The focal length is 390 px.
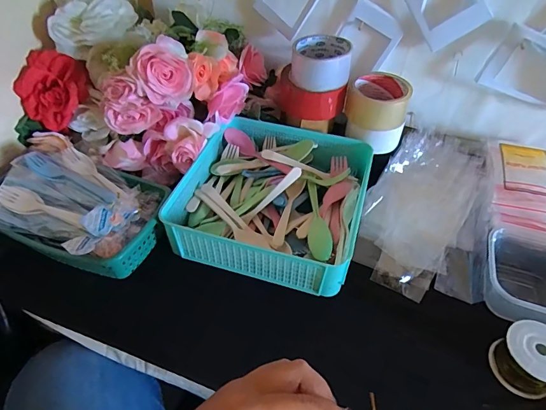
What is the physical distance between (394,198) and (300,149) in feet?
0.54

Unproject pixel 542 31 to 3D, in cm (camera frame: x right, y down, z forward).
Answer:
(37.6, -24.2, 53.7)

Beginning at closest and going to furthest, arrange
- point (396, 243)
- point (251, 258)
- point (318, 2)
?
point (251, 258) < point (396, 243) < point (318, 2)

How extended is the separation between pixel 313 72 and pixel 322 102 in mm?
47

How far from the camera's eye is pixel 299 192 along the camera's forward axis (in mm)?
576

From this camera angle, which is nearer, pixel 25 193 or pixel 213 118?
pixel 25 193

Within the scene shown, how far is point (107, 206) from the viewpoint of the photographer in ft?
1.59

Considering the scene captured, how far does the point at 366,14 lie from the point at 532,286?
18.00 inches

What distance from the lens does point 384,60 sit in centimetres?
63.9

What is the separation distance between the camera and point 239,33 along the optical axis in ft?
2.02

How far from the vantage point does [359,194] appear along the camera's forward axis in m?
0.56

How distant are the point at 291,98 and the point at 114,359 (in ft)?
1.47

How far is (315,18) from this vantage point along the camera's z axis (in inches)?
24.80

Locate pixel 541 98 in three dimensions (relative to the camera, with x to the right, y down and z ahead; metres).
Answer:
(0.415, -0.164, 0.596)

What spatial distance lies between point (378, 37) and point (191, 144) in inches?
13.46

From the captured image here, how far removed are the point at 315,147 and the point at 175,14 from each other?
0.32 metres

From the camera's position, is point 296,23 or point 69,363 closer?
point 69,363

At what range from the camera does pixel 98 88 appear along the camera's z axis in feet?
1.83

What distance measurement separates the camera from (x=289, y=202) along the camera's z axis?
1.832 feet

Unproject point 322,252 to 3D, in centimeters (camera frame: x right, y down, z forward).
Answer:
(6.5, 6.2, 50.4)

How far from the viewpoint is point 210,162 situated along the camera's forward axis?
601mm

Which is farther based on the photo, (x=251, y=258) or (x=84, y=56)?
(x=84, y=56)

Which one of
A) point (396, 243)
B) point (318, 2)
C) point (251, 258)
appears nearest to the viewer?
point (251, 258)
